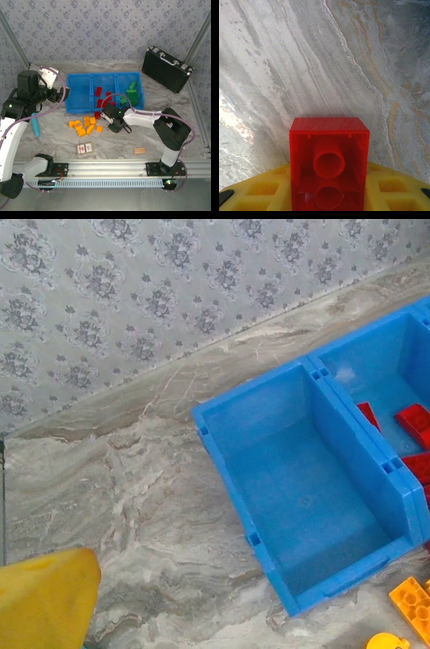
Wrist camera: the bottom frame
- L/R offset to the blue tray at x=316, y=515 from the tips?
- right: 5.7 cm
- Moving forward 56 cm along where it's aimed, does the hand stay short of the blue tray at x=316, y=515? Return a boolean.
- false
